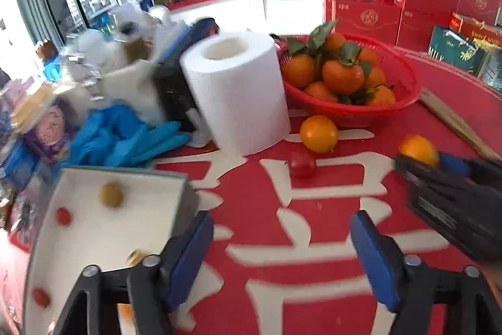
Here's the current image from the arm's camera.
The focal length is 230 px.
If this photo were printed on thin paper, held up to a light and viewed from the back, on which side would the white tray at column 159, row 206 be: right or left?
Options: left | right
right
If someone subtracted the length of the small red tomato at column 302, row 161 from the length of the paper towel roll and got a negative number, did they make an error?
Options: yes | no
yes
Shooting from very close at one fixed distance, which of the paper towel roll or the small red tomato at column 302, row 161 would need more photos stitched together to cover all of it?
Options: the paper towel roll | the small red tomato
the paper towel roll
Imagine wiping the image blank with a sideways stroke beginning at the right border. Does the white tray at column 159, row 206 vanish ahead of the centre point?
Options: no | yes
no
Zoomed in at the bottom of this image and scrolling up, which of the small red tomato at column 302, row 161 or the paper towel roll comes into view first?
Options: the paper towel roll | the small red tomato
the small red tomato
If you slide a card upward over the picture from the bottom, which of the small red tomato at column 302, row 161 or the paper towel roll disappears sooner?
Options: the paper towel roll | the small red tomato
the small red tomato
